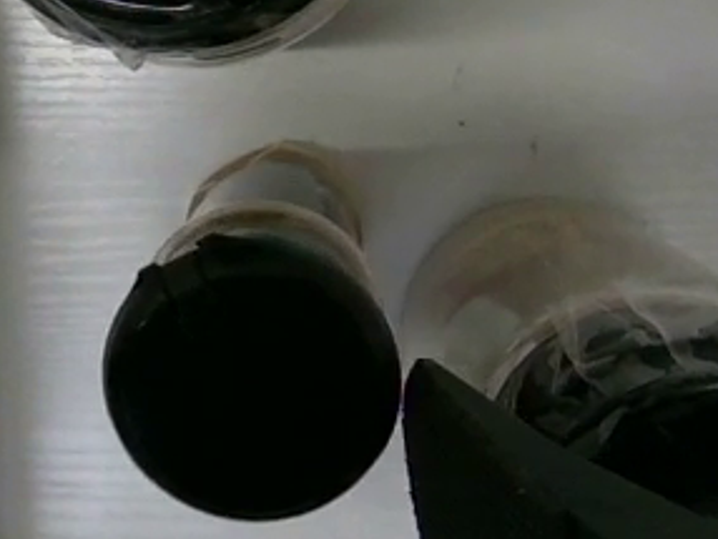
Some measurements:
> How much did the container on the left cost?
I can't tell its price.
> Give an estimate of the distance between the small dark jar at x=252, y=372 and the point at x=450, y=482. (in millimetres) Return JSON.
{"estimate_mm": 28}
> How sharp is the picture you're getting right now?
It's rather soft and blurry, with little fine detail.
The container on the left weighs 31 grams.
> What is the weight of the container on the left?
It weighs 31 grams.
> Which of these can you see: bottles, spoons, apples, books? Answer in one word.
Bottles
